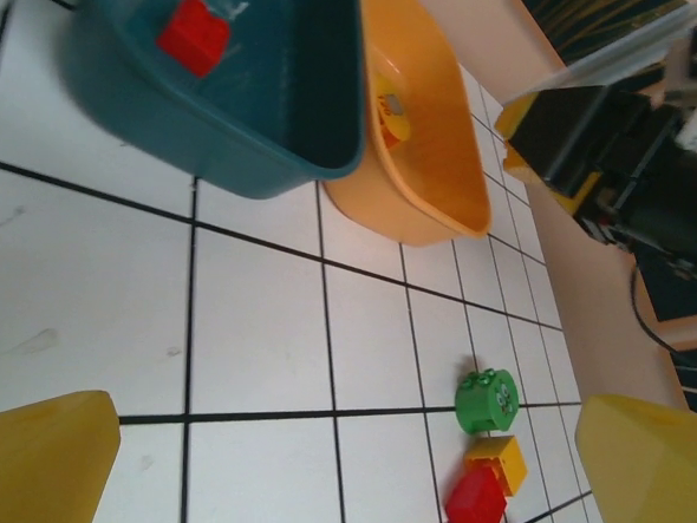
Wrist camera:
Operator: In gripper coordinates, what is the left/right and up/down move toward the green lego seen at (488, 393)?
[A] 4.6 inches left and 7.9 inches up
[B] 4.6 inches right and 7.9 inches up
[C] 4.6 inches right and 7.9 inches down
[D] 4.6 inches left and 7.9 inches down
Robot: C
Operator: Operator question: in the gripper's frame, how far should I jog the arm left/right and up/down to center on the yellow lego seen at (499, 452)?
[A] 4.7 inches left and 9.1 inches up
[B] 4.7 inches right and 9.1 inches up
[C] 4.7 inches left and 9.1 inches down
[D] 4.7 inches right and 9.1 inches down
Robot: D
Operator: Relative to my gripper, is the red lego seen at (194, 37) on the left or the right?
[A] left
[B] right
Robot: A
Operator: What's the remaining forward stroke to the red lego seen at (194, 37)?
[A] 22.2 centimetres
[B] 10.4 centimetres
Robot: A
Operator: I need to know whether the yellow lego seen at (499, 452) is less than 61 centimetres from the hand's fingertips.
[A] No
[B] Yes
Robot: B
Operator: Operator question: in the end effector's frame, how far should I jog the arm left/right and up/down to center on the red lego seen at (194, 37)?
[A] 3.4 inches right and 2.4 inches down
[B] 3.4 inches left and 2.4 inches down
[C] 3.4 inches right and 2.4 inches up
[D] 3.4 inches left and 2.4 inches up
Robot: D
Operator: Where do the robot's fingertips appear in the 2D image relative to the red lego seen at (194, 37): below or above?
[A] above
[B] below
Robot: B
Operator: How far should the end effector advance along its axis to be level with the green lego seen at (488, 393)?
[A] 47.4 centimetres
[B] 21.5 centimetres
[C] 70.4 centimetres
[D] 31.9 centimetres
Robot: B
